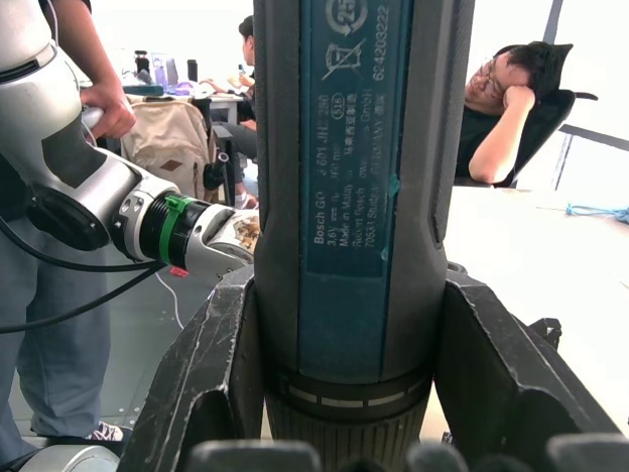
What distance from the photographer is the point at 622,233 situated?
55.1cm

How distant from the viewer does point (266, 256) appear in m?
0.071

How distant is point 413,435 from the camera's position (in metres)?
0.086

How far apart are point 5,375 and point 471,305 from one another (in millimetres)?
756

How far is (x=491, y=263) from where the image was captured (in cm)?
44.2

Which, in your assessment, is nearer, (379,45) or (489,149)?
(379,45)

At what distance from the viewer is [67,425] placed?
2.834 feet

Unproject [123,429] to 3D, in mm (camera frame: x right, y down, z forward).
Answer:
(-458, 464, 951)

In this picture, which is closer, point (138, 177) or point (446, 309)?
point (446, 309)

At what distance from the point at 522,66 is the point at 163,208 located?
1.092m

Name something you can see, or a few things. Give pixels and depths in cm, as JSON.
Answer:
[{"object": "seated person", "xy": [507, 103], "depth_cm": 105.1}]

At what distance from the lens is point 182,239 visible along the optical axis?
289 millimetres

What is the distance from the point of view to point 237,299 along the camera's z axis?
7.2 centimetres

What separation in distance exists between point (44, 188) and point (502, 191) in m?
0.680

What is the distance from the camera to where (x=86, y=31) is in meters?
0.648

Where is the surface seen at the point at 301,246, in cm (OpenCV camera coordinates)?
(-0.2, 0.2, 6.7)
